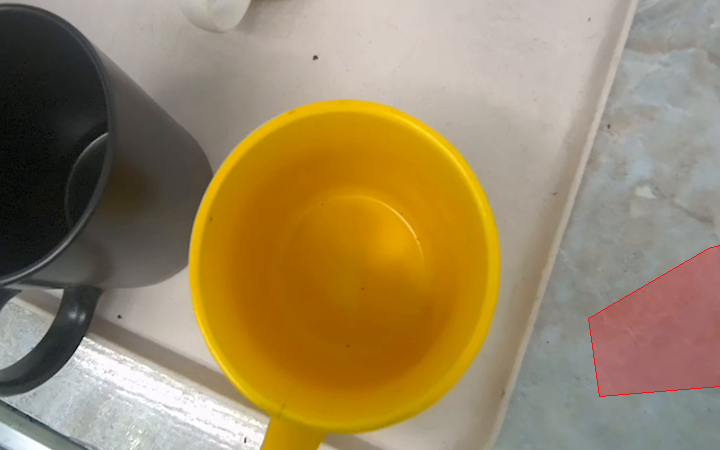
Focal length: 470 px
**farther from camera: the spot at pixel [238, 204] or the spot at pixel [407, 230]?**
The spot at pixel [407, 230]

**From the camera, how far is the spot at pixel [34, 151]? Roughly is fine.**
About 196 millimetres

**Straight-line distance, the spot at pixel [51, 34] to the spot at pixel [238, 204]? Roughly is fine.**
About 80 millimetres

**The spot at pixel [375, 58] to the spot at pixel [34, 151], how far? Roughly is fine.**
About 161 millimetres

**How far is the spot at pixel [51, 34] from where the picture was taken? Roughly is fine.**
About 141 millimetres

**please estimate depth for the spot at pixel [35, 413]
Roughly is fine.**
About 217 millimetres

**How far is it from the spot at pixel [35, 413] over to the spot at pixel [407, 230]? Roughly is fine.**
About 197 millimetres

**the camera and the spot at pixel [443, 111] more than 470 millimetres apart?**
No

